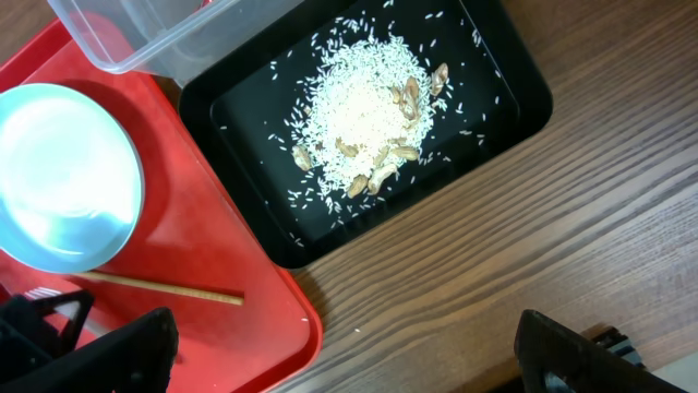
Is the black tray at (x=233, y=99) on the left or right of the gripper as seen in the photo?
Left, I think.

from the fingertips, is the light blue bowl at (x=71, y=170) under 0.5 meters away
Yes.

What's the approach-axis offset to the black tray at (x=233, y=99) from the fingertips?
Still 0.270 meters.

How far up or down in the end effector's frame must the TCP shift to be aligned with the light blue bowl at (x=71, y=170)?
Go 0.053 meters down.

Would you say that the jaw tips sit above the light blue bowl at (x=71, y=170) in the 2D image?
No.

